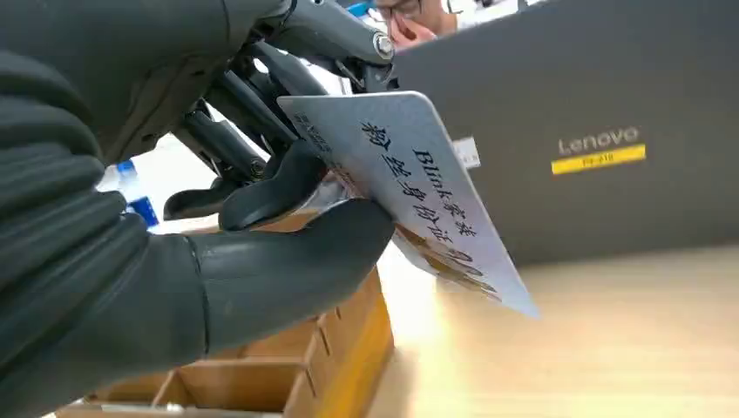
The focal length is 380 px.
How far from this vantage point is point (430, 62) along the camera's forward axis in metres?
0.31

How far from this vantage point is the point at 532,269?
1.355 feet

